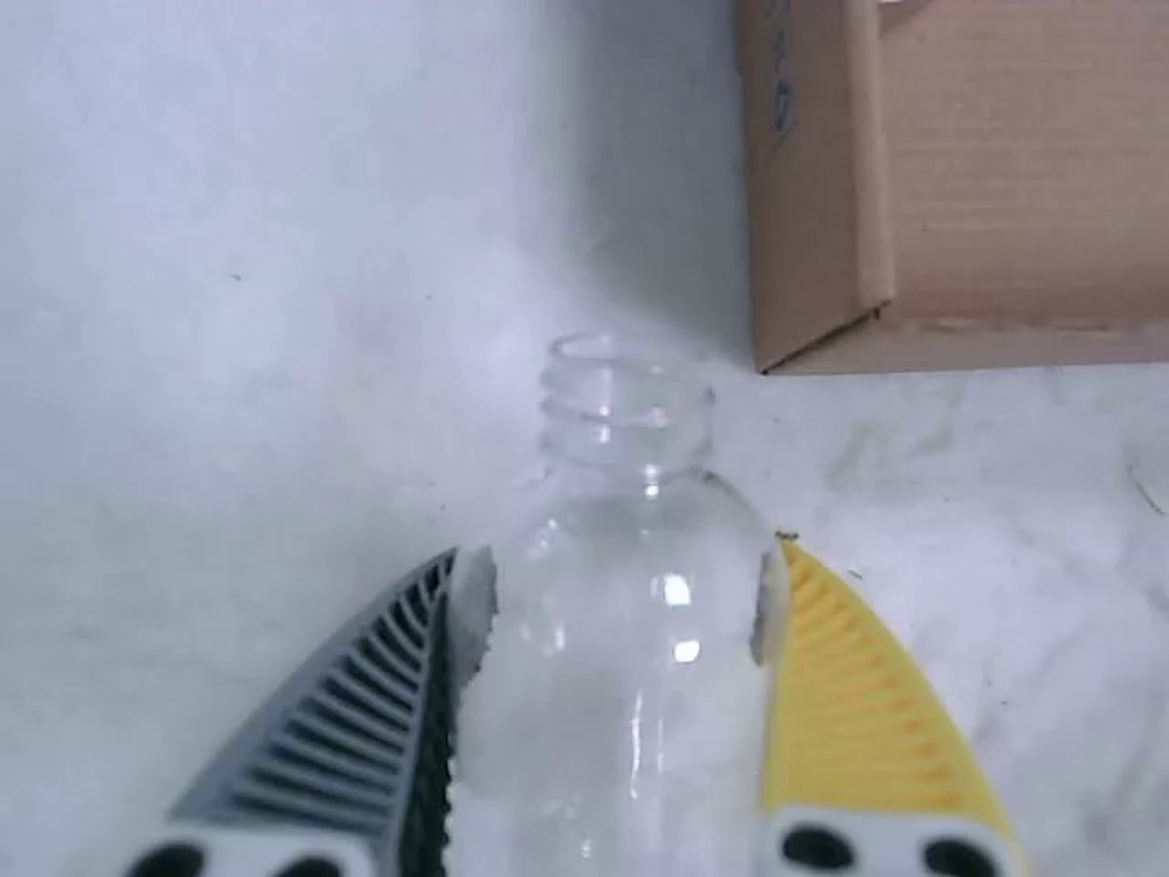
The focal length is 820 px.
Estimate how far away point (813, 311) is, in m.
0.124
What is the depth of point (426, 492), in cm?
15.4
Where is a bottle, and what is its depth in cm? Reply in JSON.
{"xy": [614, 620], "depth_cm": 12.8}
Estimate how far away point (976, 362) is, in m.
0.155
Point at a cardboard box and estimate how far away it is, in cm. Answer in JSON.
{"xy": [959, 156], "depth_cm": 17.1}
